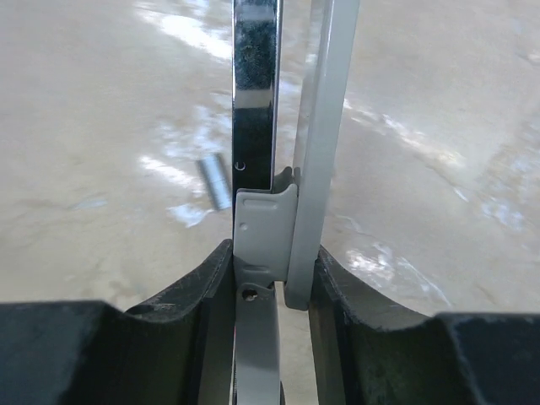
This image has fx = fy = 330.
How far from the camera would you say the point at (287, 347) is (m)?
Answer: 0.238
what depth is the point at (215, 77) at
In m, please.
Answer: 0.204
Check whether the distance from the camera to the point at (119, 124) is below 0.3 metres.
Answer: Yep.
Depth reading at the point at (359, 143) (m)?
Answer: 0.206
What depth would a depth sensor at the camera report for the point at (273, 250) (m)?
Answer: 0.119
